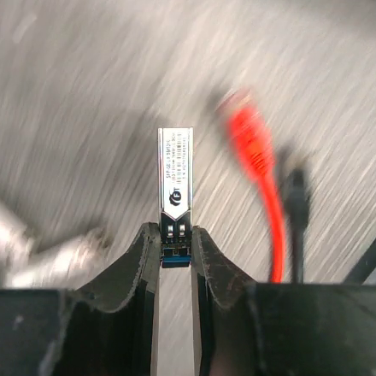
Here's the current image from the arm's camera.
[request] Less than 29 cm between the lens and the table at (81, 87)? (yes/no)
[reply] yes
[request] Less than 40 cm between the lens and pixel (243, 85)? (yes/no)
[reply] yes
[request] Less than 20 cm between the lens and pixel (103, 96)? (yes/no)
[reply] yes
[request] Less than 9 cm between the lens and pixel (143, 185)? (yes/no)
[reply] no
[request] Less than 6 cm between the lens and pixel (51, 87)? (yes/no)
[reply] no
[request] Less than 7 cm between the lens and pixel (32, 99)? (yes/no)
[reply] no
